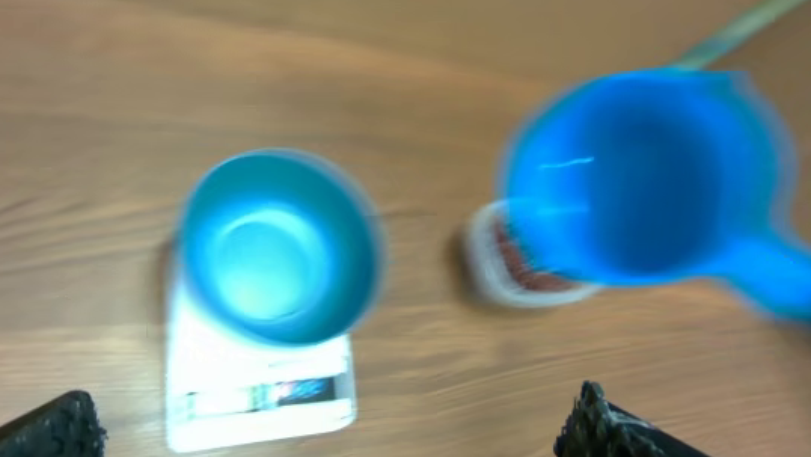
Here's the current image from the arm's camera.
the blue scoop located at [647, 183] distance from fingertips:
182 mm.
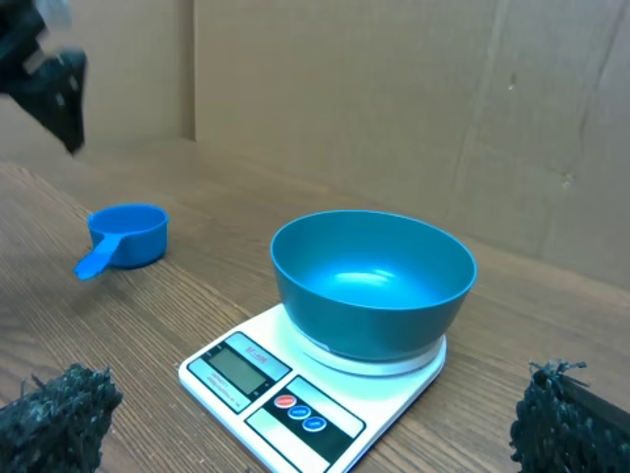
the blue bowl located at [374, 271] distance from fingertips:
333 mm.
